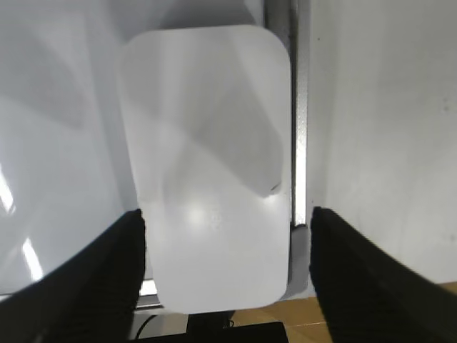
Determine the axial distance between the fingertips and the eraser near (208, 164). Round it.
0.02 meters
